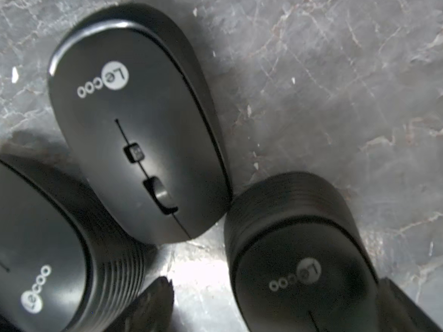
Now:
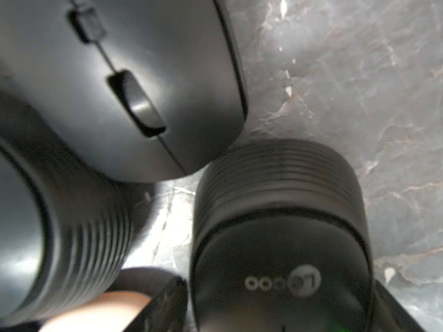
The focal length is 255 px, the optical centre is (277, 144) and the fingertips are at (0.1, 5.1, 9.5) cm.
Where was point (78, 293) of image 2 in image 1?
[104, 319]
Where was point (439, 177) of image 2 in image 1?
[378, 226]
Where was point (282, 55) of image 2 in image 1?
[250, 141]
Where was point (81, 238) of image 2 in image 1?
[110, 277]
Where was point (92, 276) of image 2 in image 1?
[115, 305]
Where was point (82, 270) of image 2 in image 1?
[109, 300]
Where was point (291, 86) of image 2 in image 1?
[257, 162]
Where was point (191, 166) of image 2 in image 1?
[194, 233]
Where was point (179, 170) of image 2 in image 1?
[186, 236]
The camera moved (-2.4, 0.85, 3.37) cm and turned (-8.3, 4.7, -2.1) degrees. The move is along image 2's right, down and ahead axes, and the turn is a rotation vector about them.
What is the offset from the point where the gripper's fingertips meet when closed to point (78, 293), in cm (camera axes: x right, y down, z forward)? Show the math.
Same point in image 1: (104, 319)
Lens distortion: small, but non-square pixels can throw off triangulation
Depth ~ 8.2 cm
Right of the camera ~ -6.4 cm
Down from the camera ~ 4.5 cm
Offset = (right, down, depth) - fingertips = (-6.4, 4.5, 8.2) - (0.1, 5.1, 9.5) = (-6.5, -0.6, -1.3) cm
Is that point where the fingertips would close? no
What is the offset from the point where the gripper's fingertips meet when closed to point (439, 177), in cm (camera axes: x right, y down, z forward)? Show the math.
Same point in image 1: (378, 226)
Lens distortion: small
Without the rotation = (378, 226) rotated by (8.3, -4.7, 2.1) degrees = (349, 188)
Parallax in x = 349 - 439 = -90 px
Pixels from centre = 349 - 277 = 72 px
Depth = (focal length * move right - pixels from centre * move ahead) / parallax = (255 * (-2.4) - 72 * 3.37) / (-90) = (-612 - 242.64) / (-90) = -854.64 / (-90) = 9.5 cm
Right of the camera = (x - centre x) * depth / focal length = (439 - 277) * 9.5 / 255 = 6.0 cm
Down from the camera = (y - centre y) * depth / focal length = (177 - 144) * 9.5 / 255 = 1.2 cm
Offset = (right, down, depth) - fingertips = (6.0, 1.2, 9.5) - (0.1, 5.1, 9.5) = (5.9, -3.9, 0.0) cm
Is that point where the fingertips would close? no
